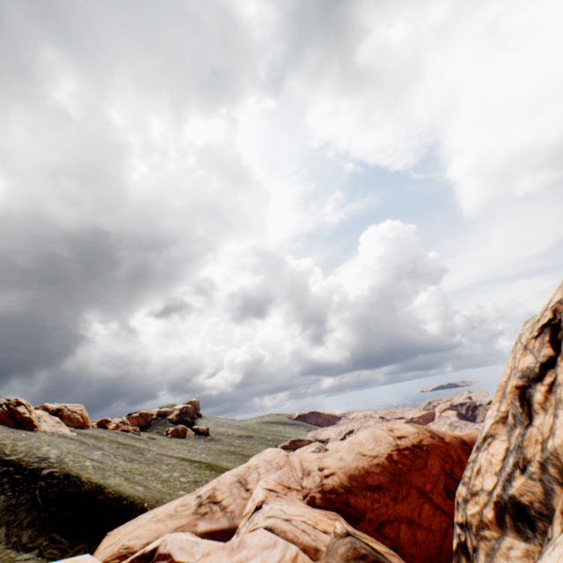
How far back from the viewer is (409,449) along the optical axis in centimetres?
1644

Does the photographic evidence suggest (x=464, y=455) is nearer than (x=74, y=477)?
Yes

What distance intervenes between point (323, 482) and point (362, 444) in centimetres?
335

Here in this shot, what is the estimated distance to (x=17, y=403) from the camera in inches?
2128

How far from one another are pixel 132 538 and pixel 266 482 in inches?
294

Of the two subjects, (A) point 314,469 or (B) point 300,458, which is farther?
(B) point 300,458

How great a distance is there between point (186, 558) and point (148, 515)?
1107 cm

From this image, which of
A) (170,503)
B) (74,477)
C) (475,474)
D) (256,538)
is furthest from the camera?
(74,477)

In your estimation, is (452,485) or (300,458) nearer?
(452,485)

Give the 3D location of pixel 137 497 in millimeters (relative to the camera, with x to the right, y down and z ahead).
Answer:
(-13692, 20558, 26797)

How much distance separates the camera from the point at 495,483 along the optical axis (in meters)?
9.66

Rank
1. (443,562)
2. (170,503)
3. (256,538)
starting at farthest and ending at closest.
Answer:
(170,503) → (443,562) → (256,538)

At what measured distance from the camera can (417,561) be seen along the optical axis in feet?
44.7

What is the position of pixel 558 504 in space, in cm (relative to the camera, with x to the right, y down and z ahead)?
(760, 612, 773)

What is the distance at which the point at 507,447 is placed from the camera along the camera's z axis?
991cm

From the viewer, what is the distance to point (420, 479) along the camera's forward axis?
15297mm

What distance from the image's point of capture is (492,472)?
1005 centimetres

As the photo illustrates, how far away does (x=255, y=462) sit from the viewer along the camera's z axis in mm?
19641

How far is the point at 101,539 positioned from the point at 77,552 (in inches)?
61.8

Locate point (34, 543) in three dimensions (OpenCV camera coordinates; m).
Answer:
(-19.08, 20.24, 21.77)

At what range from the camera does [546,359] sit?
9.41 meters

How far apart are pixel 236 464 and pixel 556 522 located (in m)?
70.1

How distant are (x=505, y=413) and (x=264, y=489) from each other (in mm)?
12743
